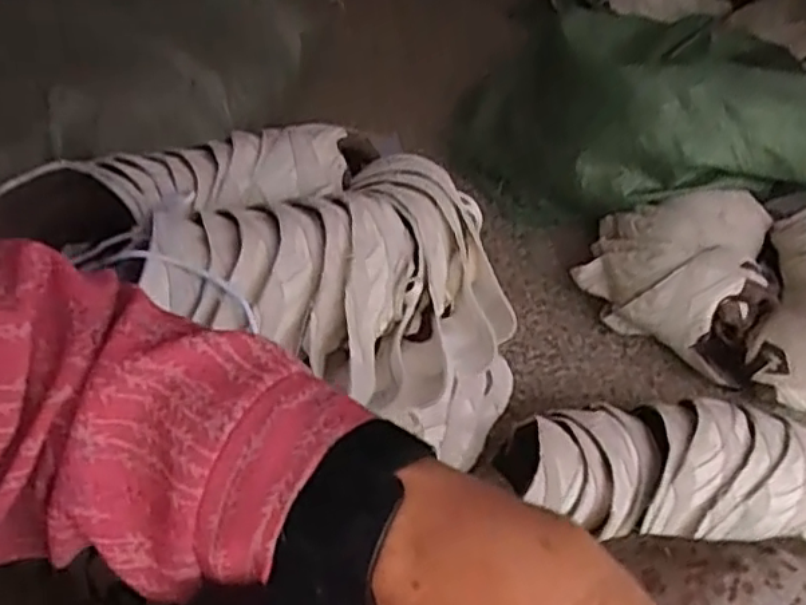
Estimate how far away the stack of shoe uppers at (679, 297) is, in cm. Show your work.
Edges: (573, 281), (768, 281)
Real size ≈ 25.7 cm
Size in the image = 768 - 573 = 195 px
Focal length ≈ 770 px
Distance = focal length × real size / size in the image = 770 × 25.7 / 195 = 101.5 cm
